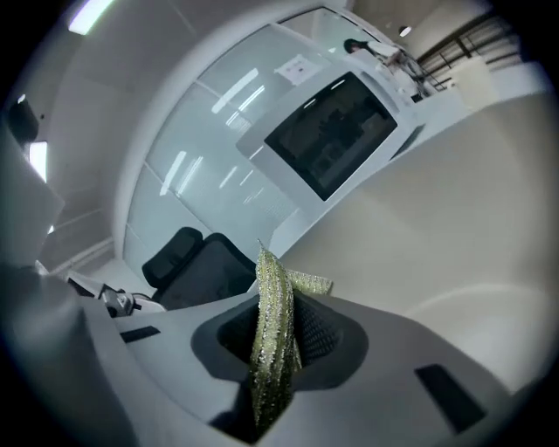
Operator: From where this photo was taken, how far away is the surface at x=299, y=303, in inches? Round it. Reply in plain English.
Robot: It's 3 in away.
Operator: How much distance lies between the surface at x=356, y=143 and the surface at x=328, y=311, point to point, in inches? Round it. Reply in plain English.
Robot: Around 11 in.
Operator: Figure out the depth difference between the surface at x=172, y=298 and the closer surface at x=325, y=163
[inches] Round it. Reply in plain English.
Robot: Close to 8 in.
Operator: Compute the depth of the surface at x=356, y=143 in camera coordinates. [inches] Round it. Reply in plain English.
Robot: Roughly 9 in.
